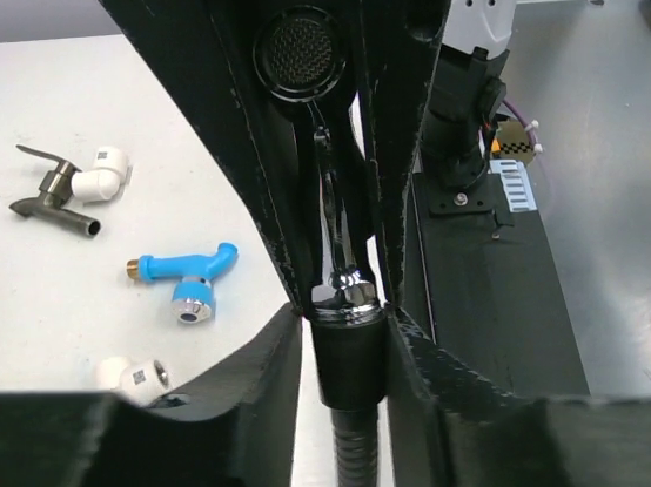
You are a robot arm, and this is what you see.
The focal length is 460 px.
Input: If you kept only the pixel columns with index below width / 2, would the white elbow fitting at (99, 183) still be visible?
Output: yes
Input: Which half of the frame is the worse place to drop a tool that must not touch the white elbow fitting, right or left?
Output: left
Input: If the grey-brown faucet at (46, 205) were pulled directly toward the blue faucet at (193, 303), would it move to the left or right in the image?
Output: right
